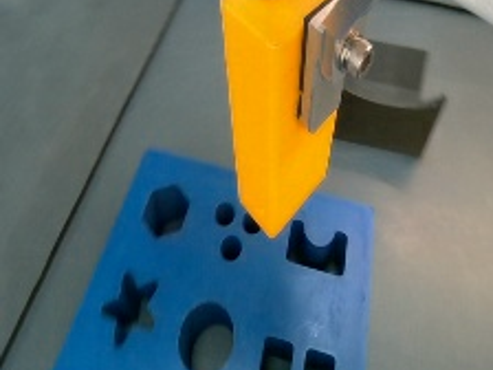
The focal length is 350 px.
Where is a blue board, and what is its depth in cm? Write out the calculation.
Pixel: (192, 322)
Endpoints: (86, 294), (367, 311)
Apparent span = √((367 − 86)² + (311 − 294)²) = 282 px
Real span ≈ 23.1 cm
Distance from the camera = focal length × real span ÷ apparent span = 350 × 23.1 ÷ 282 = 28.7 cm
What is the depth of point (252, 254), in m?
0.30
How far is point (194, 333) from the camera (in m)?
0.30
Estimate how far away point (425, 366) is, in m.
0.30
